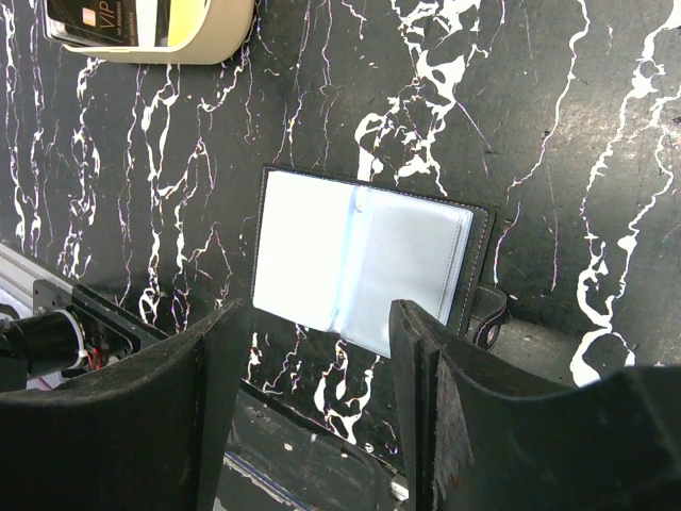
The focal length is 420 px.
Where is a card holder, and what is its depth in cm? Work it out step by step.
Position in the image: (348, 247)
Edges: (348, 340), (380, 187)
Size in pixels = sqrt((380 - 348)^2 + (340 - 187)^2) = 156 px
Real size ≈ 9.9 cm
Distance from the camera = focal length * real size / size in pixels = 420 * 9.9 / 156 = 26.7 cm
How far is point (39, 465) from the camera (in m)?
0.047
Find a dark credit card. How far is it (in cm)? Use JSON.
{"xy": [104, 21], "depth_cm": 33.0}
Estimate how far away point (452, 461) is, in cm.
7.4
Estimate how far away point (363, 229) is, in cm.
25.7
